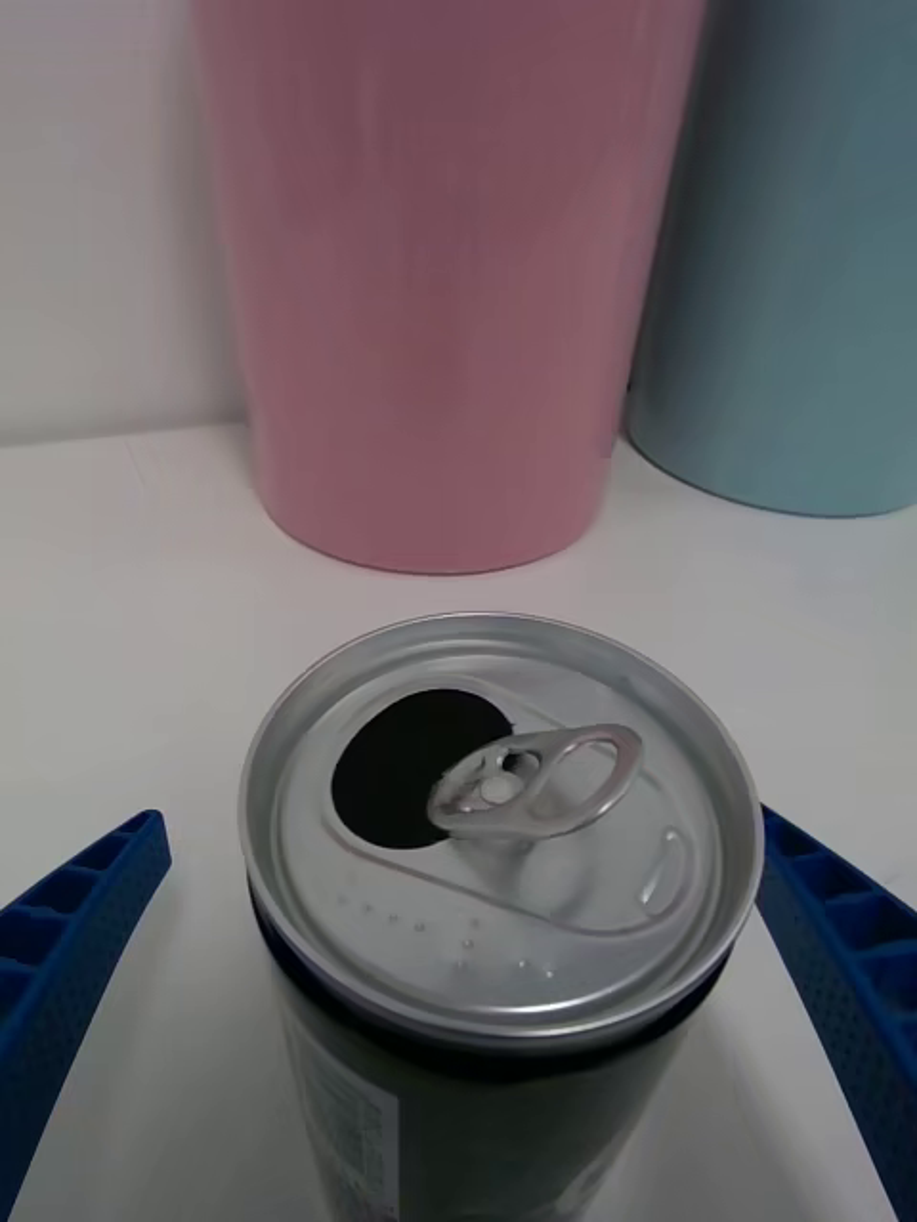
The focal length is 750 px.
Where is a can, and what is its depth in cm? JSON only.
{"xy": [482, 913], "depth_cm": 6.9}
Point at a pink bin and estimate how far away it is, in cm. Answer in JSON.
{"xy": [440, 273], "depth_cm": 21.5}
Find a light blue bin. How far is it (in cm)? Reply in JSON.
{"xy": [782, 319], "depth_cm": 28.6}
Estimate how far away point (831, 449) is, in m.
0.308
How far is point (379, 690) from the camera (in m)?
0.091
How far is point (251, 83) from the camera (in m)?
0.199
